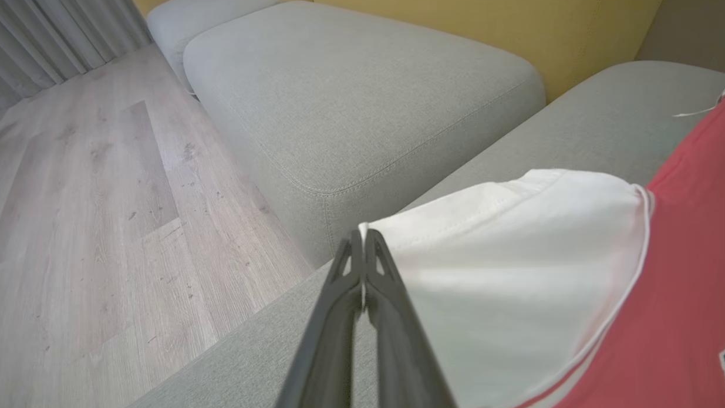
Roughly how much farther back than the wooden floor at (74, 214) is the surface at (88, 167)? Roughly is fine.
9 inches

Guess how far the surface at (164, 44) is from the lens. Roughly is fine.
52 inches

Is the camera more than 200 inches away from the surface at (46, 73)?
nope

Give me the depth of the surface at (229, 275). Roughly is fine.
30 inches

